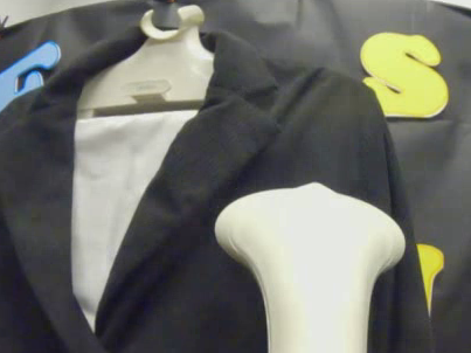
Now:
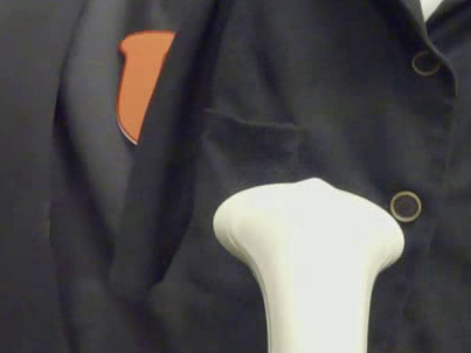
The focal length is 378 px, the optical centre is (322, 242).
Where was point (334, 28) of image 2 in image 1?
[17, 329]
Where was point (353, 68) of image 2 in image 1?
out of view
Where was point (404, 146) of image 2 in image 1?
out of view
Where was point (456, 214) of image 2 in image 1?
out of view
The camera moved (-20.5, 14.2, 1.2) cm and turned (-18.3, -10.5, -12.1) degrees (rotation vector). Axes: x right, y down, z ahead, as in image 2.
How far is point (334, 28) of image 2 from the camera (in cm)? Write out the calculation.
In image 1: (17, 329)
Lens distortion: too large to triangulate
Depth by eye ≈ 24.4 cm
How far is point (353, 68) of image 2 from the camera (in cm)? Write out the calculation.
In image 1: out of view, so can't triangulate
Depth by eye ≈ 25.1 cm
